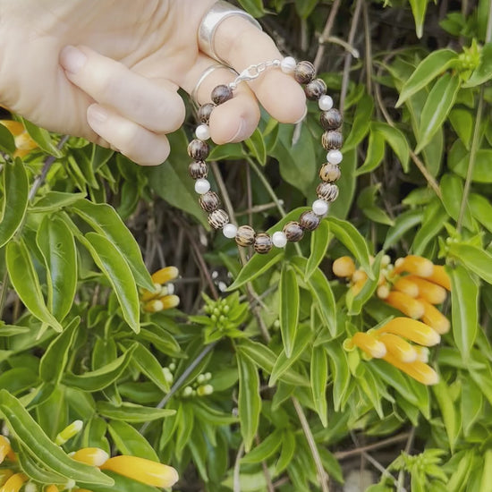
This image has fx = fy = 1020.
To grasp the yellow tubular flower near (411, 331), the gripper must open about 0.4 in.
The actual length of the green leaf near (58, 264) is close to 1.7 in.
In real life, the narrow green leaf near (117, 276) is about 1.7 in long.
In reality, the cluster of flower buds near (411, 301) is 1.9 in wide.
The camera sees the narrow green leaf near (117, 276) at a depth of 16.3 in.
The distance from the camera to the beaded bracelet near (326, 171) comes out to 16.7 in.
